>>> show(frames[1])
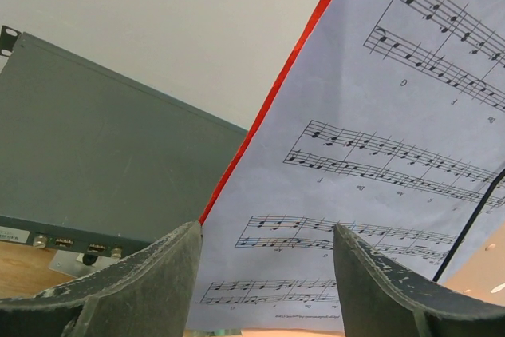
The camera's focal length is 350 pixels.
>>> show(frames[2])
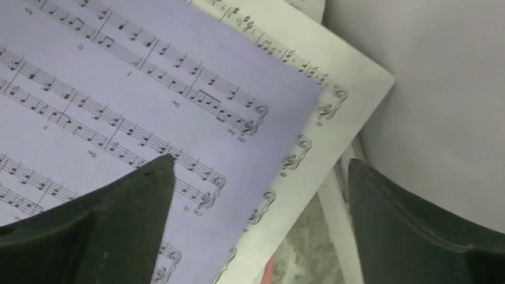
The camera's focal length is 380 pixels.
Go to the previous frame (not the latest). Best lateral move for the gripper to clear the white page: left.
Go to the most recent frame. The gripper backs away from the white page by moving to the right.
